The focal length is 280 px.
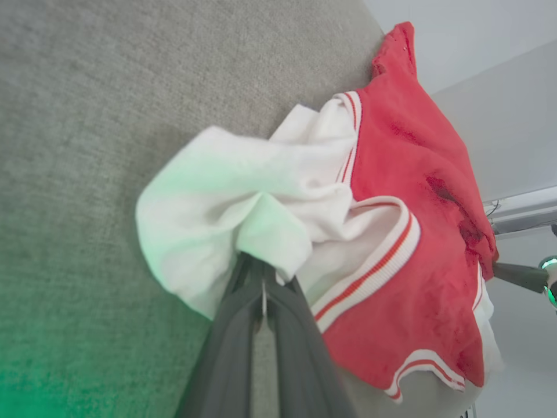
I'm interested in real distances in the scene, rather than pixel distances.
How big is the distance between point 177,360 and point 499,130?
3.410ft

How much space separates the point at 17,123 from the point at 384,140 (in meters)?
0.190

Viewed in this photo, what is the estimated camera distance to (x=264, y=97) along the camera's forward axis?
0.131m

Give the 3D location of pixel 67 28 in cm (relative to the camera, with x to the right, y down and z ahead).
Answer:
(-5.6, -4.8, 7.2)

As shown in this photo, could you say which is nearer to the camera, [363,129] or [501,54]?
[363,129]

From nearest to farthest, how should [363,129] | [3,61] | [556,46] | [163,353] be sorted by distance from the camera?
1. [3,61]
2. [163,353]
3. [363,129]
4. [556,46]

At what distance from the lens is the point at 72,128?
69 millimetres

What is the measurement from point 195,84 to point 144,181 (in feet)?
0.136

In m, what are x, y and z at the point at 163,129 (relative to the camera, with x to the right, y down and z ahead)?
(-0.036, -0.025, 0.088)

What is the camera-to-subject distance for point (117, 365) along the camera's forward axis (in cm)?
7.2

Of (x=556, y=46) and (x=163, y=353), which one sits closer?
(x=163, y=353)

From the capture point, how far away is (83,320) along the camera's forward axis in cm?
6.7

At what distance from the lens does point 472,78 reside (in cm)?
65.2

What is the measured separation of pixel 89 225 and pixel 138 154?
24 millimetres

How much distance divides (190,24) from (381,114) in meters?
0.139

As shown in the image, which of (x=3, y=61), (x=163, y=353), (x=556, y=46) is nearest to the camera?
(x=3, y=61)

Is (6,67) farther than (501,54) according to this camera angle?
No

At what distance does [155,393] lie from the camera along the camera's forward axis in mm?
77

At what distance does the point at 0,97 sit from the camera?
0.060 meters

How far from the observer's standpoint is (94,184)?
7.1 cm

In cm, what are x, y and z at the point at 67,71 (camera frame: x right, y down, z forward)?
(-5.5, -3.6, 7.0)

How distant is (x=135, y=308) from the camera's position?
0.077 meters
